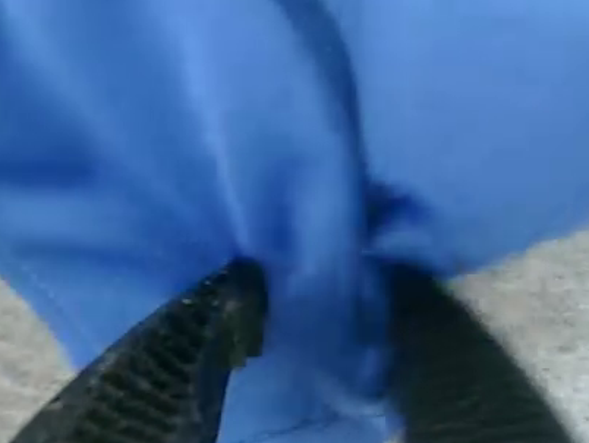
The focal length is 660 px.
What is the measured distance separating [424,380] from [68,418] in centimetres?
5.0

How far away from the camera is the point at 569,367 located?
5.42 inches

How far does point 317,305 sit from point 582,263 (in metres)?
0.050

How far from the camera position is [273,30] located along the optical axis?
0.101 meters

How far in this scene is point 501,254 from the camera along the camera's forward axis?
12.1 centimetres

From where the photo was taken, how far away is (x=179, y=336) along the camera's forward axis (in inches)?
4.28

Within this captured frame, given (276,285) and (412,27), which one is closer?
(412,27)

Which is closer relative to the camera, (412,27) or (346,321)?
(412,27)

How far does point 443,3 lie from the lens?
9.7cm

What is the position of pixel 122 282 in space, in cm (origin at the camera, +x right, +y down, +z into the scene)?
(-3.3, 1.2, 12.8)

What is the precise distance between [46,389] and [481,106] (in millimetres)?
110

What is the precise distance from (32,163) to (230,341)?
4.6 centimetres

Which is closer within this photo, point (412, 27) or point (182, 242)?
point (412, 27)

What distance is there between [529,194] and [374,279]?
0.031m

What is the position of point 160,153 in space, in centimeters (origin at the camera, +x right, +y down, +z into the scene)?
(-2.3, -1.2, 11.4)

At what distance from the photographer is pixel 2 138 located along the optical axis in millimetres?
114

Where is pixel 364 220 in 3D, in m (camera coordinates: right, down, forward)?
(0.012, 0.000, 0.117)

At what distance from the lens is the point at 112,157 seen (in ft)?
0.376

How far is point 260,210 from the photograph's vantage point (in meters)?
0.118

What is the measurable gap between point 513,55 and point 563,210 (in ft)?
0.099

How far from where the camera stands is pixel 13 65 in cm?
10.7
